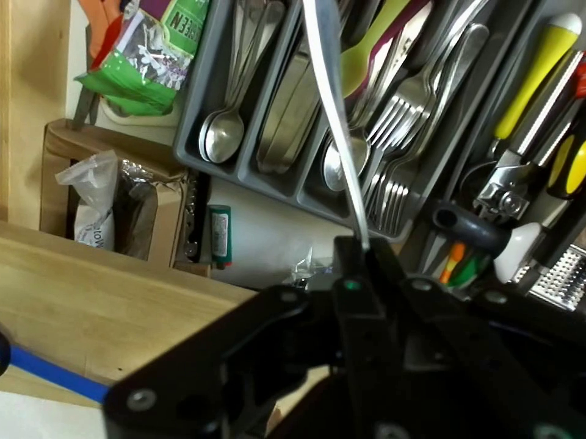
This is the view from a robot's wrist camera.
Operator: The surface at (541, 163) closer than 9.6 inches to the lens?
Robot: No
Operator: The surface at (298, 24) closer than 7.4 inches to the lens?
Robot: No
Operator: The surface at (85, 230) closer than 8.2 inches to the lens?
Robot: No
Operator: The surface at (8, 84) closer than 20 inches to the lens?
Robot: Yes
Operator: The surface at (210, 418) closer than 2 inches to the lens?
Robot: No
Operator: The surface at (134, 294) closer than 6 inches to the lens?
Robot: No
